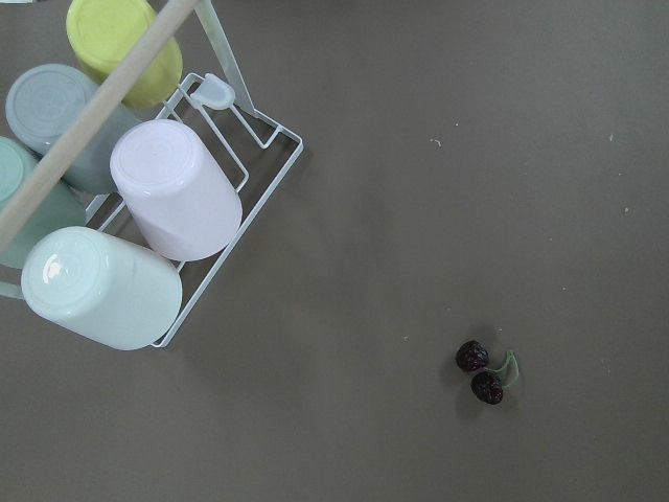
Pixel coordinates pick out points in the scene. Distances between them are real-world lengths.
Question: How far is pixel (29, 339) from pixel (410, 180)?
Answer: 0.37 m.

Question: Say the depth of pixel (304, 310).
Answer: 0.43 m.

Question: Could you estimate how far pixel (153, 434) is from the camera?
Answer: 0.41 m.

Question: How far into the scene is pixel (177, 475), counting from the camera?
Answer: 0.41 m.

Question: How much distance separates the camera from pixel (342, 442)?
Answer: 0.41 m.

